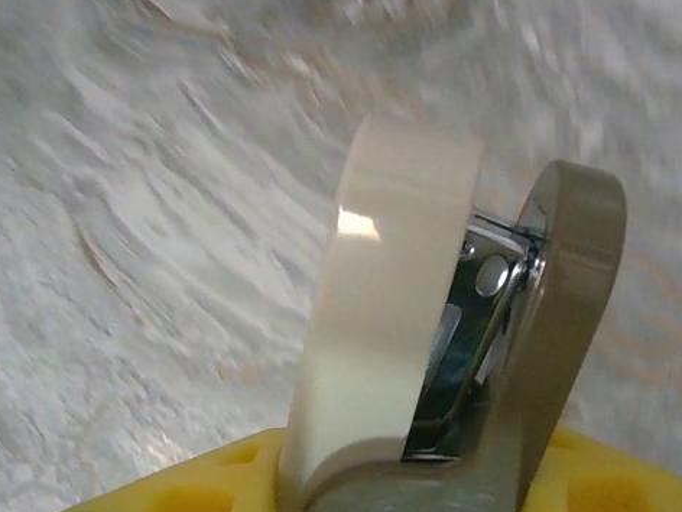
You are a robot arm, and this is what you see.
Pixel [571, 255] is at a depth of 5.9 centimetres.
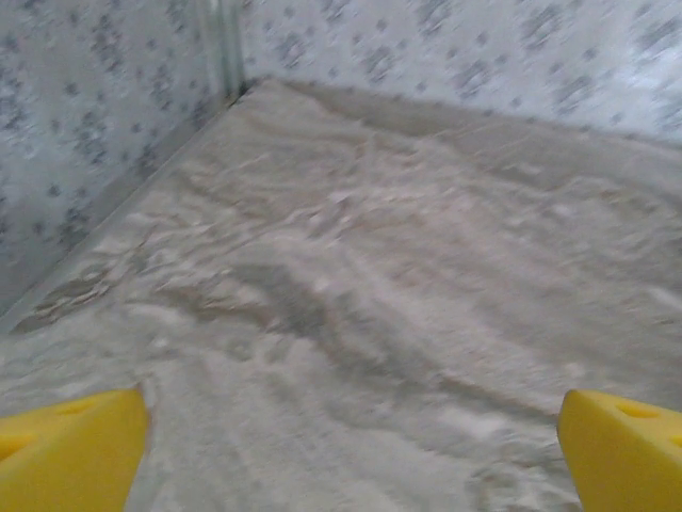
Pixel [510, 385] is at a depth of 25.8 centimetres.
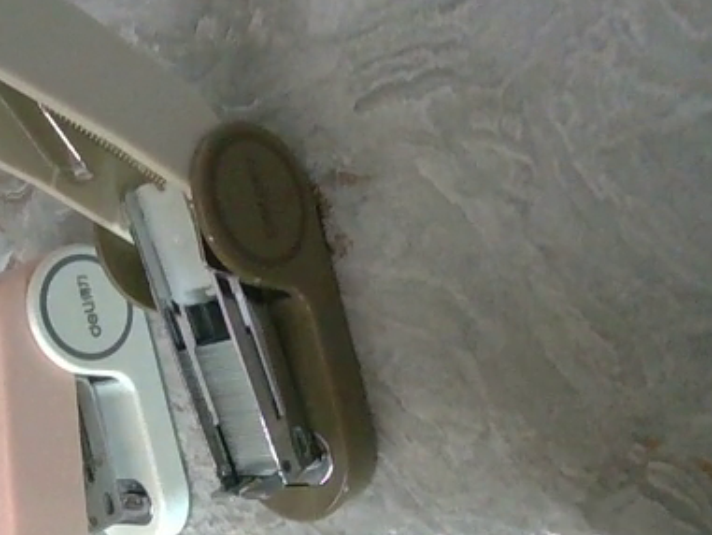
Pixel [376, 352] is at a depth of 12.0 centimetres.
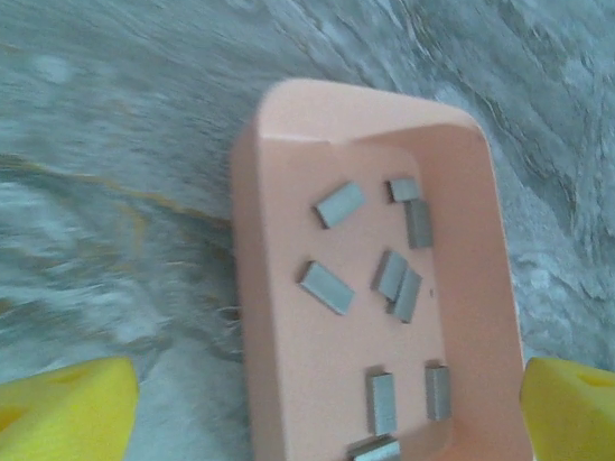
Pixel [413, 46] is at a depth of 26.7 centimetres.
